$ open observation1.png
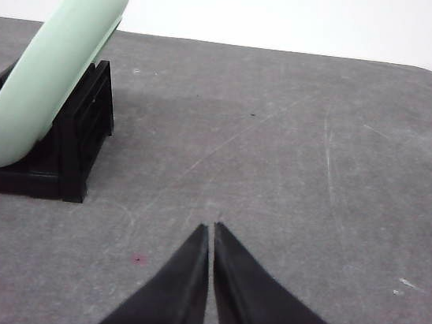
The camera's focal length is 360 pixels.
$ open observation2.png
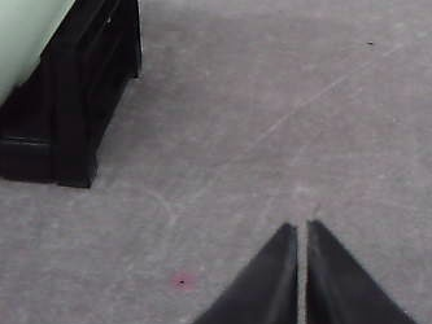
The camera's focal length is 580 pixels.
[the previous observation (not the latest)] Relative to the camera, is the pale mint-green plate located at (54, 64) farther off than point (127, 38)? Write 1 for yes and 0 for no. 0
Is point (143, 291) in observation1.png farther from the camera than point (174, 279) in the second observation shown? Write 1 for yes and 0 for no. 0
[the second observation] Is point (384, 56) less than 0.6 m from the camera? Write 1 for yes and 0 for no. 1
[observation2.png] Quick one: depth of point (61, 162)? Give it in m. 0.299 m
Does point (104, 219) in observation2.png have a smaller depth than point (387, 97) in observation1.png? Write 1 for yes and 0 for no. 1
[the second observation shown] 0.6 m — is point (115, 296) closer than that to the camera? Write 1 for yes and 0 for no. 1
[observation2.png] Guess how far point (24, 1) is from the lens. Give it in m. 0.218 m
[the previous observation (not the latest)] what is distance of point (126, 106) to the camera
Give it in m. 0.435 m
